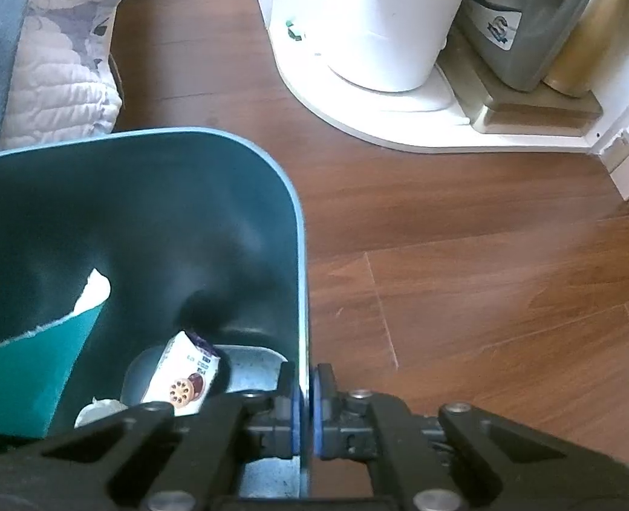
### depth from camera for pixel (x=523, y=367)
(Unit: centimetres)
45.4 centimetres.

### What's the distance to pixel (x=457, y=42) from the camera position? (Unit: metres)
0.582 metres.

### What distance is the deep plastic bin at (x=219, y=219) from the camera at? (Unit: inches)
7.7 inches.

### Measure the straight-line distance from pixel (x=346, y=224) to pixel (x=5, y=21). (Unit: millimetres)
398 millimetres.

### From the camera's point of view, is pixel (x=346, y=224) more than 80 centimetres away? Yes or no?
No.

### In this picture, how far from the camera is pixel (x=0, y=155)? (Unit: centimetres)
15.1 centimetres.

